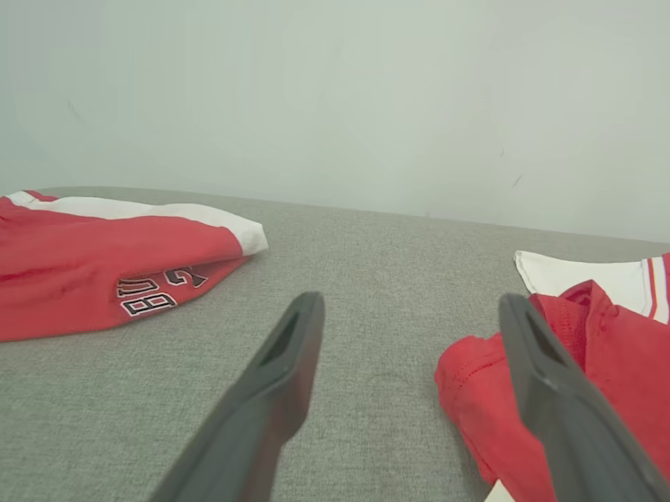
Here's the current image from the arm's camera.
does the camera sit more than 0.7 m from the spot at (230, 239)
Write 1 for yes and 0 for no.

0

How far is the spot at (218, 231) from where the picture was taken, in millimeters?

about 309 mm

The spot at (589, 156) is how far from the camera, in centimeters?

about 59.9 cm

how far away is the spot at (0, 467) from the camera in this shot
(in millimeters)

about 192 mm

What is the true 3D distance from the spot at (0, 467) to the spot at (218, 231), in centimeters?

about 17.0 cm

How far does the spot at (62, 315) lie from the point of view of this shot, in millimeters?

about 259 mm

